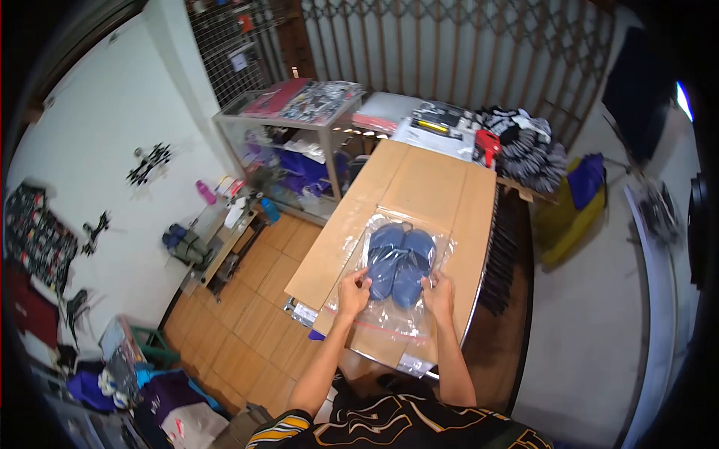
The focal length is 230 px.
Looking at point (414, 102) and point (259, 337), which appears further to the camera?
point (259, 337)

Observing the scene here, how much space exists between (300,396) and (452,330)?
350mm

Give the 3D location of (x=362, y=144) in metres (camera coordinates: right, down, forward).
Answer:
(0.046, -0.548, 1.401)

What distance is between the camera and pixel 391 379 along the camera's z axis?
1.18 metres

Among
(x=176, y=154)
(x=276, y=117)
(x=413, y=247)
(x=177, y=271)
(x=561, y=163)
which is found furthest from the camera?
(x=177, y=271)

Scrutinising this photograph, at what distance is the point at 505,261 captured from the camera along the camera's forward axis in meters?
0.92

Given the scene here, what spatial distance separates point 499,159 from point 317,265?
0.90 meters

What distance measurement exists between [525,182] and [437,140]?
457mm

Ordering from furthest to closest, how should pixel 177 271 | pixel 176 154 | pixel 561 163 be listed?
pixel 177 271 → pixel 176 154 → pixel 561 163

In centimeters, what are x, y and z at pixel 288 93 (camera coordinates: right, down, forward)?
(-36.9, -75.7, 106.8)

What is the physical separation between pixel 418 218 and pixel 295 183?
1165 millimetres

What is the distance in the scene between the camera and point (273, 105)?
1.03 m

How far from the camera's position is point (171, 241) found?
4.140ft

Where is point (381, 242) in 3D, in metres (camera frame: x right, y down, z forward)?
(0.072, 0.032, 0.616)

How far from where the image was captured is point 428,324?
528 millimetres

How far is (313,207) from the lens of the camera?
1.75 m

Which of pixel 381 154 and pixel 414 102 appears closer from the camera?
pixel 381 154

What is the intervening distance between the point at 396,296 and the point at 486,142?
2.451ft

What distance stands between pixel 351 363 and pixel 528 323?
1.29 meters

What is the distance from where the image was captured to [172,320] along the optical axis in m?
1.47

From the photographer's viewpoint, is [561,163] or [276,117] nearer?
[561,163]

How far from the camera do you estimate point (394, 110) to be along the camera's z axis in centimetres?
103.5

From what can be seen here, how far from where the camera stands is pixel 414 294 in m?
0.56
